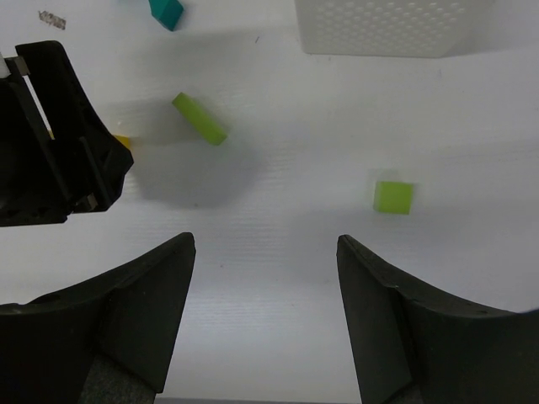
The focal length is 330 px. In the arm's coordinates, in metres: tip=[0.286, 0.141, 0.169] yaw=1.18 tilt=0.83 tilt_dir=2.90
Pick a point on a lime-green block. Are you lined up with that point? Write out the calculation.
Lime-green block: at (194, 113)
Where the gripper would land if it went straight down: (299, 212)
Offset right in the image ≈ -0.087 m
Offset up in the image ≈ 0.086 m
Image right, in the arm's axes = (cos(yaw), sin(yaw)) = (cos(1.18), sin(1.18)) = (0.381, 0.925)
Image up, in the arm's axes = (-sin(yaw), cos(yaw)) = (-0.925, 0.381)
Move = offset right × image right + offset up × image up = -0.087 × (0.381, 0.925) + 0.086 × (-0.925, 0.381) = (-0.113, -0.048) m
Goal = tip + move = (0.286, 0.141) + (-0.113, -0.048) = (0.173, 0.093) m
Length of the move = √((-0.113)² + (-0.048)²) = 0.123 m
Lined up (within 0.02 m)? 0.123 ≥ 0.02, so no
